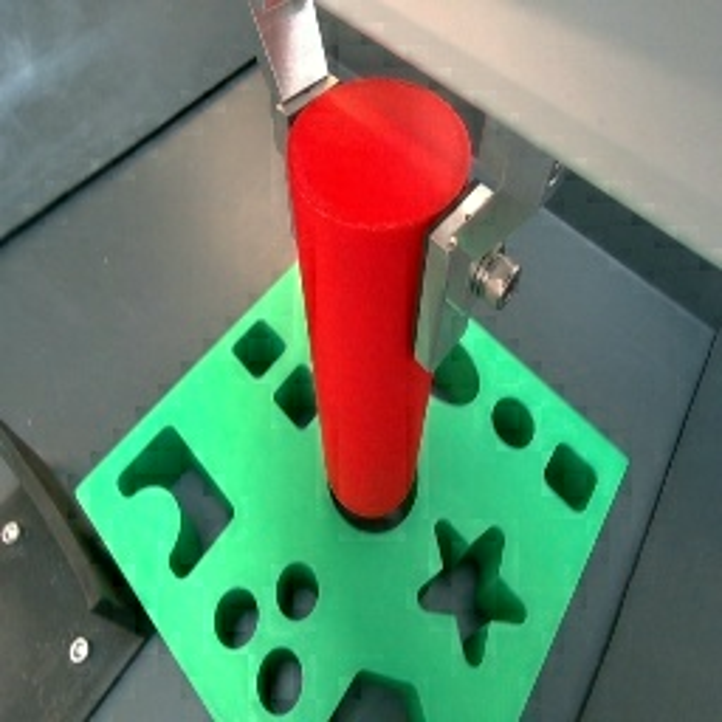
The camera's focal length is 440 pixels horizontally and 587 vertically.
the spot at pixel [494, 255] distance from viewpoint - 10.6cm
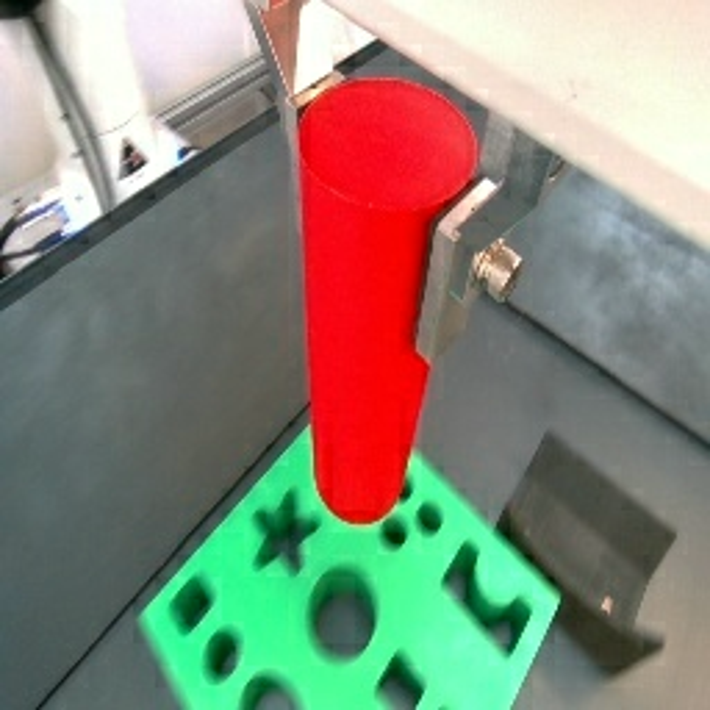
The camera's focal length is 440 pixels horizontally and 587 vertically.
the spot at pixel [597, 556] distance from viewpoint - 39.1cm
